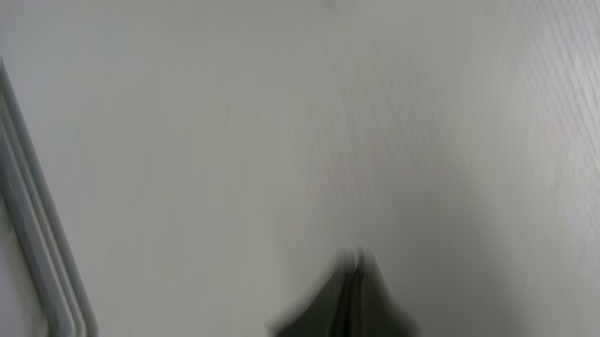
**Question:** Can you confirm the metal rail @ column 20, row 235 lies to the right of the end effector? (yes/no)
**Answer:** No

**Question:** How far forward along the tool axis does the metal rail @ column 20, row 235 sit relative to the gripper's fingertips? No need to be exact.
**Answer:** 4 inches

